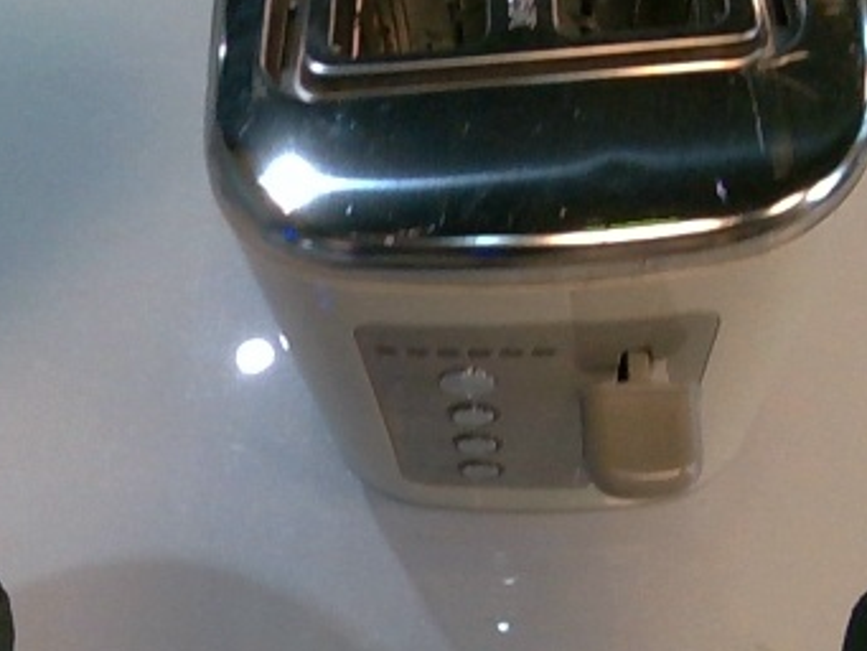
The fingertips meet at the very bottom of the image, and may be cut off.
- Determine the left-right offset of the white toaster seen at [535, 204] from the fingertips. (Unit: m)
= 0.030 to the right
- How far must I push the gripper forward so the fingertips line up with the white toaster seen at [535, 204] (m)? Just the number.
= 0.121
